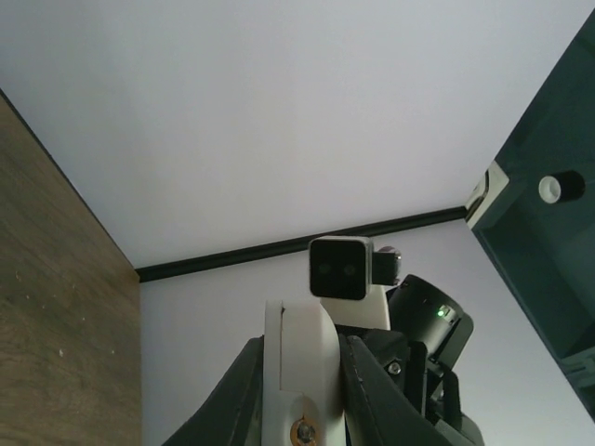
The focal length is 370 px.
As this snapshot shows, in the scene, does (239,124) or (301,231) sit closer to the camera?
(239,124)

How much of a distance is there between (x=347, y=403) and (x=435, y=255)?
1.009 meters

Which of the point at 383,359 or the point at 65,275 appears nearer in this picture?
the point at 383,359

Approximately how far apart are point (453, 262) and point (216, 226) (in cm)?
64.9

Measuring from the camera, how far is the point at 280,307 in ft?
0.276

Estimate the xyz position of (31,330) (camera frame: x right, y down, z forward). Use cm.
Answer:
(-31.7, 12.2, 42.2)

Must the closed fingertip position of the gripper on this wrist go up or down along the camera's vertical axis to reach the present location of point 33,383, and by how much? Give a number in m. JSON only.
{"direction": "down", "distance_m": 0.143}

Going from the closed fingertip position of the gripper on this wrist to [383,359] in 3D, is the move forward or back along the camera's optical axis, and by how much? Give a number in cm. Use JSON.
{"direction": "forward", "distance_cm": 10.4}

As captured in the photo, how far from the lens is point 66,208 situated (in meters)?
0.575

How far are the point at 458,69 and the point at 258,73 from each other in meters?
0.378

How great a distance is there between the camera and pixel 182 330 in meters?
0.867

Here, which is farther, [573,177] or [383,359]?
[573,177]

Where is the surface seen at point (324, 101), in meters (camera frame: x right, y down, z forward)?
(0.042, -0.222, 0.649)

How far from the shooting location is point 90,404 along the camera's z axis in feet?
1.725

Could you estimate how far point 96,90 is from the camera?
51.8 cm

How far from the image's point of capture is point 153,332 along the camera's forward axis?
861 mm

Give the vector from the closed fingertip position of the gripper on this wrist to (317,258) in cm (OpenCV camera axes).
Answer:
(1.1, -1.2, 16.4)

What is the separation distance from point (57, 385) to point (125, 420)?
0.233 metres

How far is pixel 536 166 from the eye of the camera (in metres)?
2.457

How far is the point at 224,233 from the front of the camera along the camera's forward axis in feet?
2.926

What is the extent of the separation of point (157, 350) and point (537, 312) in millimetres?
2878

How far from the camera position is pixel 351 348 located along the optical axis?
0.271ft

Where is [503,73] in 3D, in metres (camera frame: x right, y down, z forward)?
(0.400, -0.302, 0.713)

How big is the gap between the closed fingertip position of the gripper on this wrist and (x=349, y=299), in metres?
0.161

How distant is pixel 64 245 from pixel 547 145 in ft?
8.974

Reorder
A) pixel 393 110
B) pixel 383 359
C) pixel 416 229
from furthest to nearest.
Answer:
pixel 416 229, pixel 393 110, pixel 383 359

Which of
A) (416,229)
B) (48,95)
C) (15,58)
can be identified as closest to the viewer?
(15,58)
